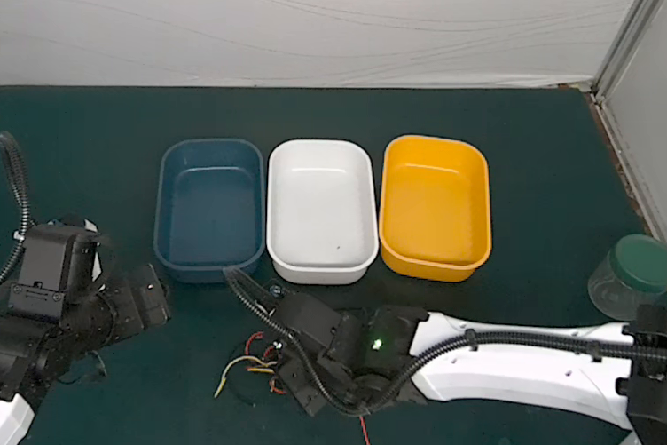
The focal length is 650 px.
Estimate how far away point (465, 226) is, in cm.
104.0
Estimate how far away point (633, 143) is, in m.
1.214
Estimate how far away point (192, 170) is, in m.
1.086
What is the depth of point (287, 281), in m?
0.974
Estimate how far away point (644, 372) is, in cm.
49.3
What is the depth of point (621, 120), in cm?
124.4
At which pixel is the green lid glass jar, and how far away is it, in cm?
(631, 277), 86.7 cm
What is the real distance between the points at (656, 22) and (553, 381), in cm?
87.6
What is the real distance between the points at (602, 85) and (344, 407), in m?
0.926
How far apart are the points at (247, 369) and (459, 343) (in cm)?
38.7
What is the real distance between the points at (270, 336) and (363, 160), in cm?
47.0
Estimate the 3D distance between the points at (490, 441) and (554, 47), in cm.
71.7
